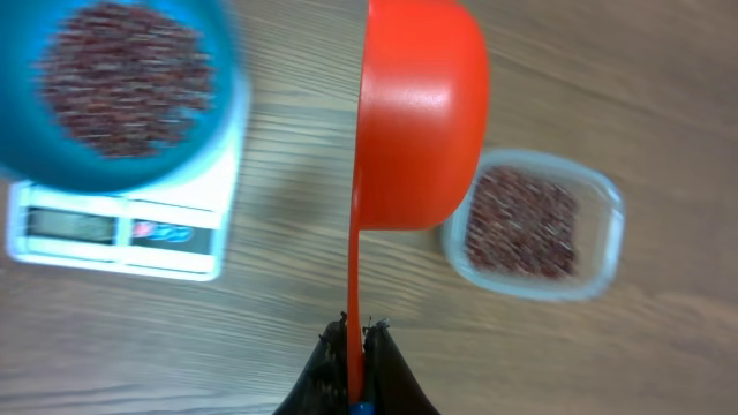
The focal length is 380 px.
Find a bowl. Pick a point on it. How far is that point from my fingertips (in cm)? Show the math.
Where the fingertips would meet: at (365, 343), depth ≈ 9.5 cm
Bowl: at (601, 206), depth ≈ 34.5 cm
Ahead = object depth - fingertip depth = 34.5 - 9.5 = 25.0 cm
Right of the fingertips ≈ 21.9 cm
Down from the fingertips ≈ -3.4 cm
Straight-line distance = sqrt(ahead^2 + right^2 + down^2) = sqrt(25.0^2 + 21.9^2 + (-3.4)^2) = 33.4 cm
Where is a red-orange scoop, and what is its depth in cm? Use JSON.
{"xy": [423, 97], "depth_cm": 8.7}
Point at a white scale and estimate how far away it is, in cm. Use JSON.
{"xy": [150, 231], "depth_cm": 30.1}
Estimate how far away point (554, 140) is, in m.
0.397
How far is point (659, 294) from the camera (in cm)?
43.1
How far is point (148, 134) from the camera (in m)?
0.278
